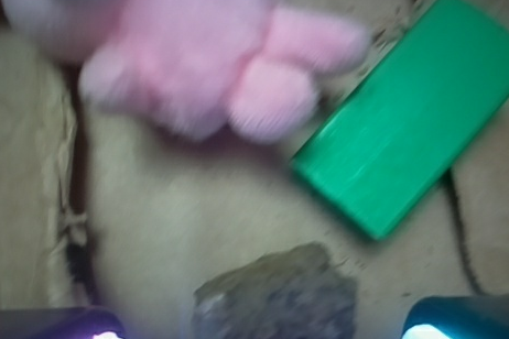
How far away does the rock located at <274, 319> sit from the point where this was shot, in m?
0.072
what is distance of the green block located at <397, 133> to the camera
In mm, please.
86
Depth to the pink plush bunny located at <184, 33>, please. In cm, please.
7.2
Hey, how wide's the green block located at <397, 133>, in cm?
2.8
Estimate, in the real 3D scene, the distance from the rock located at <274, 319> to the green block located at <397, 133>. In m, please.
0.052
